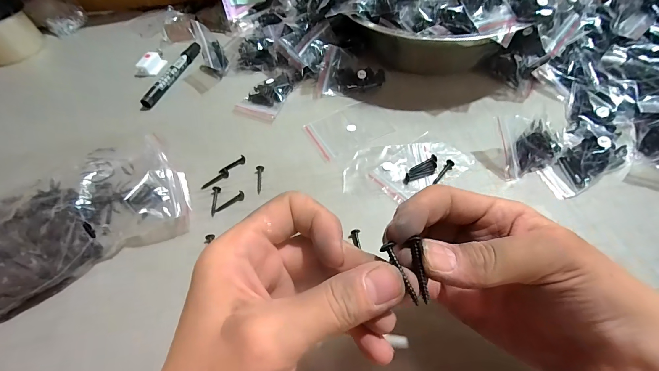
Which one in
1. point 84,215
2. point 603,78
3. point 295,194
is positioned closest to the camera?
point 295,194

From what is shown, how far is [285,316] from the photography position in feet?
0.38

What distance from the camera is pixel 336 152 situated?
32.2 centimetres

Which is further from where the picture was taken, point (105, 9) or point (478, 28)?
point (105, 9)

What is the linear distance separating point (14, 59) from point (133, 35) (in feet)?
0.62

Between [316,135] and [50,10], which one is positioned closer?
[316,135]

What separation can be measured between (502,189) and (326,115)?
0.650 ft

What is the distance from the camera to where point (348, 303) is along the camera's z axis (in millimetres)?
130

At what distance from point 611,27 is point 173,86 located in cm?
53.5

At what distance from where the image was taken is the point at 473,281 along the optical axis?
5.60 inches

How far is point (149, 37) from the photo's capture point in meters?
0.51

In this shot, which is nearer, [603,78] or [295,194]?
[295,194]

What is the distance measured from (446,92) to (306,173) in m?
0.20

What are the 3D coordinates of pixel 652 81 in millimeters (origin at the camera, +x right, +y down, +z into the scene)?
(326, -105, 308)

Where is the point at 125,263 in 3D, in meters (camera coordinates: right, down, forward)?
(-0.183, 0.070, 0.272)

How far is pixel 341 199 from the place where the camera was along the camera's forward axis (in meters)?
0.28

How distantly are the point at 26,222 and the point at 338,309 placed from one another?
264 mm

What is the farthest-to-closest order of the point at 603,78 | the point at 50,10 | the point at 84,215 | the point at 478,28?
the point at 50,10, the point at 603,78, the point at 478,28, the point at 84,215

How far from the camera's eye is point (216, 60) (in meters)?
0.41

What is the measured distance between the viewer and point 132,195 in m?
0.25

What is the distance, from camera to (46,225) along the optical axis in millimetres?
235

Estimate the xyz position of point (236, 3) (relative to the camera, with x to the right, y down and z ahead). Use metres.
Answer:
(-0.149, -0.293, 0.491)

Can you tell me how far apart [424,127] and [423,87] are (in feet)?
0.23
